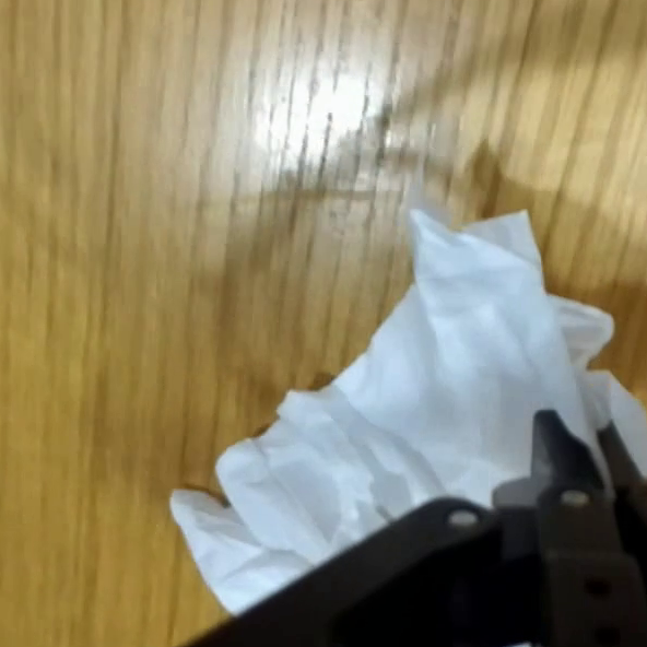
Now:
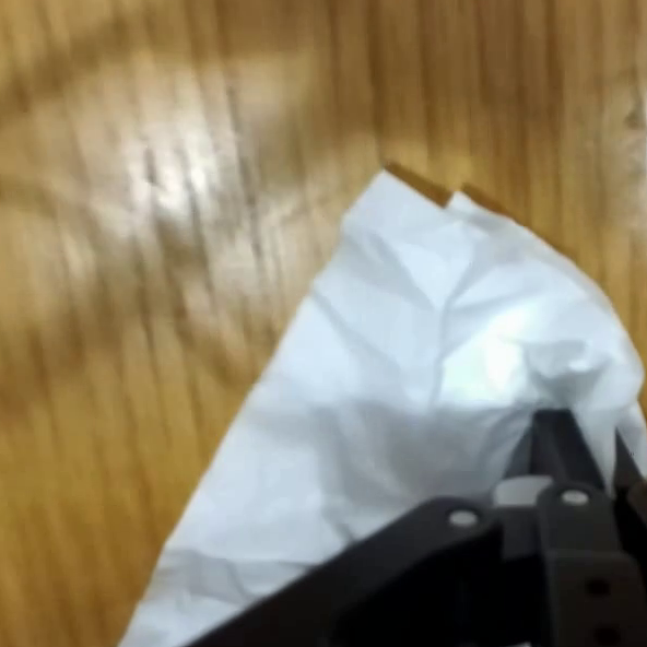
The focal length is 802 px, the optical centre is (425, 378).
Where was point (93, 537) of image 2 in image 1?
out of view
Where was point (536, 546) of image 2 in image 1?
on the gripper
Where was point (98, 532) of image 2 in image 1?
out of view
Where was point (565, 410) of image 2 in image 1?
moved
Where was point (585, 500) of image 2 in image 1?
on the gripper
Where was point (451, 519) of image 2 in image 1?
on the gripper
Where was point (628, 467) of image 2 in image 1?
on the gripper
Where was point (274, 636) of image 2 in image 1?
on the gripper
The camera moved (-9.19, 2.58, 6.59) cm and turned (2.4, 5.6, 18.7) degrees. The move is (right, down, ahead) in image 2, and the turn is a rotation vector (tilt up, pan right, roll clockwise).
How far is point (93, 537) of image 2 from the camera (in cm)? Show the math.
Same point in image 1: out of view, so can't triangulate
Estimated depth ≈ 17.6 cm
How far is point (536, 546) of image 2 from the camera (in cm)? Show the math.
Same point in image 1: it moves with the camera, so can't triangulate
Estimated depth ≈ 11.6 cm
